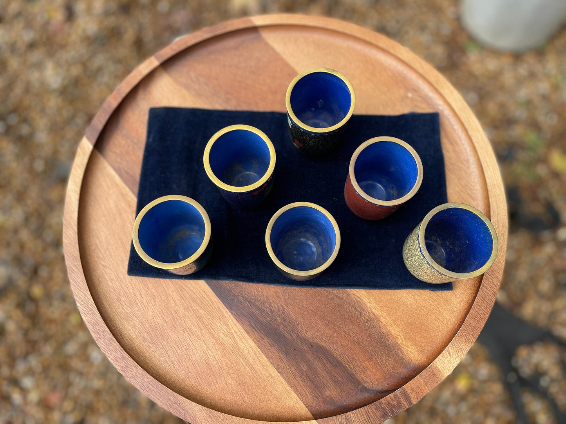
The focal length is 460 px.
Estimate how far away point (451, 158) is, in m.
0.330
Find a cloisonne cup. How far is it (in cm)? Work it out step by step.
Position in the image: (450, 245)
Edges: (404, 261), (494, 229)
Size in the image = √((494 − 404)² + (261 − 229)²) = 96 px
Actual size ≈ 5.9 cm
Depth = focal length × actual size ÷ size in the image = 460 × 5.9 ÷ 96 = 28.3 cm
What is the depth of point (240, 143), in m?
0.301
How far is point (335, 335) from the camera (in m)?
0.301
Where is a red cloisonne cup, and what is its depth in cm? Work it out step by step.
Position in the image: (382, 177)
Edges: (355, 214), (407, 143)
Size in the image = √((407 − 355)² + (214 − 143)²) = 88 px
Actual size ≈ 5.6 cm
Depth = focal length × actual size ÷ size in the image = 460 × 5.6 ÷ 88 = 29.3 cm
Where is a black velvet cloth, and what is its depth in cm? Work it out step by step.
Position in the image: (291, 184)
Edges: (141, 177), (445, 202)
Size in the image = √((445 − 141)² + (202 − 177)²) = 305 px
Actual size ≈ 21.1 cm
Depth = focal length × actual size ÷ size in the image = 460 × 21.1 ÷ 305 = 31.8 cm
